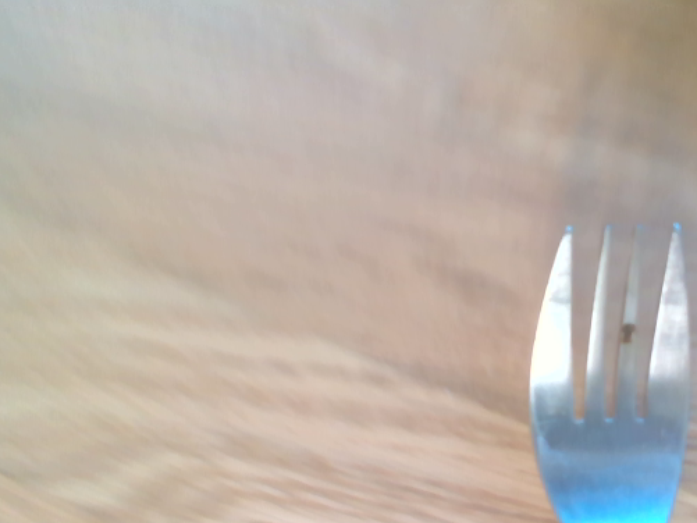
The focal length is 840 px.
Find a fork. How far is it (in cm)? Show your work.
Location: (611, 470)
Edge pixels: (532, 420), (686, 420)
Apparent size = 686 − 532 = 154 px
Actual size ≈ 3.0 cm
Distance = focal length × actual size ÷ apparent size = 840 × 3.0 ÷ 154 = 16.4 cm
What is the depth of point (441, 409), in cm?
17.2
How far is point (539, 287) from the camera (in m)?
0.170
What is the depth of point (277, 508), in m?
0.174
